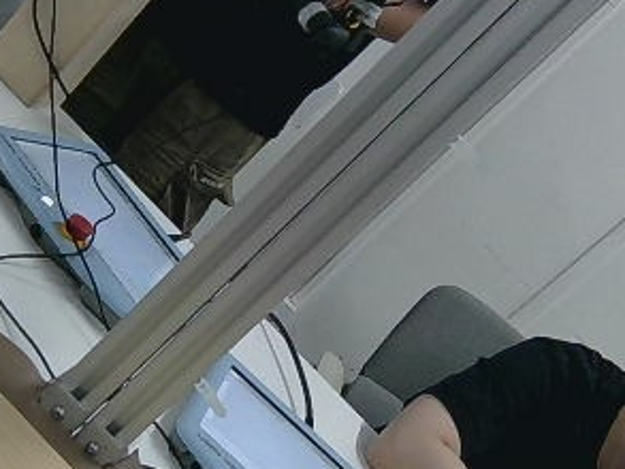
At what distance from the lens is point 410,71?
56.2 cm

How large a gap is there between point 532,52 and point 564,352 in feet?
2.913

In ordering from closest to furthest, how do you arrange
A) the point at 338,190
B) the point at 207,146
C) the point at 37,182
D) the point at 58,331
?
the point at 338,190 → the point at 58,331 → the point at 37,182 → the point at 207,146

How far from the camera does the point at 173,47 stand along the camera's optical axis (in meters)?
1.590

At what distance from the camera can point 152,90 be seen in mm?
1628

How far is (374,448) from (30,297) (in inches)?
20.74

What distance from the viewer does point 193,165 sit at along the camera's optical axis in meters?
1.668

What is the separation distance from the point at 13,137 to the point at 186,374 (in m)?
0.587

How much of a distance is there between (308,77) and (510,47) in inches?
43.87

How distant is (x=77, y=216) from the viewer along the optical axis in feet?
3.355

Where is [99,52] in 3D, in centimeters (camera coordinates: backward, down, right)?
(-130.5, -24.1, -28.2)

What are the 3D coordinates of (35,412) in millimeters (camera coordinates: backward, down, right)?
(-620, 114, -178)

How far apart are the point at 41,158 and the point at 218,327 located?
59.4 cm

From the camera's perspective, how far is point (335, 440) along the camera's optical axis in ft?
4.016

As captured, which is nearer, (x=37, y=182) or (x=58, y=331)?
(x=58, y=331)

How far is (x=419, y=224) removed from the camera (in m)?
2.540

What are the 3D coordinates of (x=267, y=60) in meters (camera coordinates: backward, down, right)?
(-1.590, -0.278, -0.072)

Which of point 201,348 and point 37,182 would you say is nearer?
point 201,348

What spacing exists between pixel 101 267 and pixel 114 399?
0.418m

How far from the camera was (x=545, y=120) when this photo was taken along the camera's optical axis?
2429mm

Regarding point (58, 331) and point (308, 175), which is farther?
point (58, 331)

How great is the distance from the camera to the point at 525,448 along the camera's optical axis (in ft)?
4.350

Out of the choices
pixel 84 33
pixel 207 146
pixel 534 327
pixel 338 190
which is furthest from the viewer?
pixel 534 327
